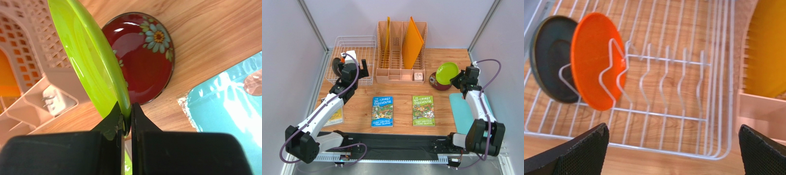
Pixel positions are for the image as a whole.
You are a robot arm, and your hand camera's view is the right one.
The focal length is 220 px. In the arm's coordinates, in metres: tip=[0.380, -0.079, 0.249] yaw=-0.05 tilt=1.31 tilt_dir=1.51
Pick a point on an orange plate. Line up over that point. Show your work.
Orange plate: at (593, 63)
Spot straight below the gripper: (667, 174)
Gap right in the image ≈ -0.118 m
Gap up in the image ≈ 0.145 m
Image right, in the arm's axes = (cos(yaw), sin(yaw)) = (cos(-0.05), sin(-0.05)) = (0.999, -0.050)
Image up, in the arm's axes = (-sin(yaw), cos(yaw)) = (0.050, 0.999)
Move = gap right × image right + gap up × image up = -0.118 × (0.999, -0.050) + 0.145 × (0.050, 0.999) = (-0.111, 0.151) m
Target = tip + move = (0.380, -0.079) + (-0.111, 0.151) = (0.269, 0.072) m
Distance to move = √((-0.111)² + 0.151²) = 0.187 m
Lined up already (within 0.02 m)? 0.187 ≥ 0.02, so no
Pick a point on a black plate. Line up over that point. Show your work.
Black plate: at (549, 63)
Spot straight below the gripper: (667, 174)
Gap right in the image ≈ -0.184 m
Gap up in the image ≈ 0.144 m
Image right, in the arm's axes = (cos(yaw), sin(yaw)) = (cos(-0.05), sin(-0.05)) = (0.999, -0.050)
Image up, in the arm's axes = (-sin(yaw), cos(yaw)) = (0.050, 0.999)
Move = gap right × image right + gap up × image up = -0.184 × (0.999, -0.050) + 0.144 × (0.050, 0.999) = (-0.177, 0.153) m
Target = tip + move = (0.380, -0.079) + (-0.177, 0.153) = (0.203, 0.074) m
Distance to move = √((-0.177)² + 0.153²) = 0.234 m
Lined up already (within 0.02 m)? 0.234 ≥ 0.02, so no
